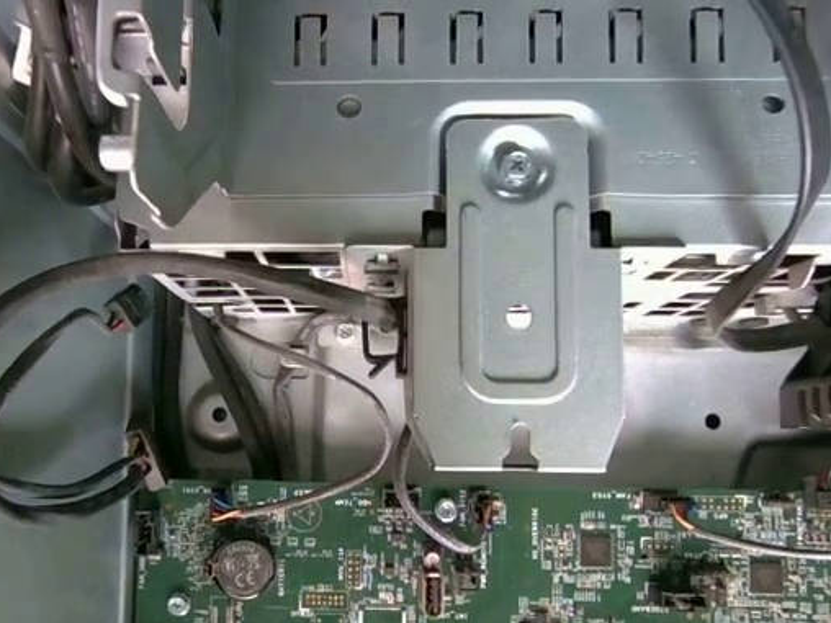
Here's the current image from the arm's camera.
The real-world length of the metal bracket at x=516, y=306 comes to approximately 8 cm.
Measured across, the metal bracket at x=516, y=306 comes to 5 cm.
